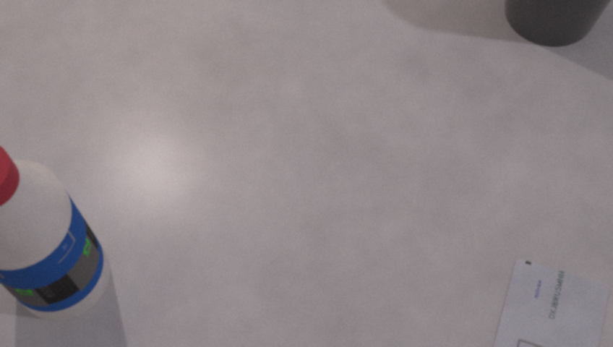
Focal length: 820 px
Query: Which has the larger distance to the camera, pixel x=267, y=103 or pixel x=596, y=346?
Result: Pixel x=267, y=103
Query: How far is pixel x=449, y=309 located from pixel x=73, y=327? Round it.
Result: 22 cm
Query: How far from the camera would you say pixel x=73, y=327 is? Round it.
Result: 47 cm
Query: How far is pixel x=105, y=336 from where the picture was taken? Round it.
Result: 47 cm
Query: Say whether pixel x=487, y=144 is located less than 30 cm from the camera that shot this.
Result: No
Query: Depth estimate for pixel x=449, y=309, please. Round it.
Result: 47 cm
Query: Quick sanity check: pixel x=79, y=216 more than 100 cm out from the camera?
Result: No
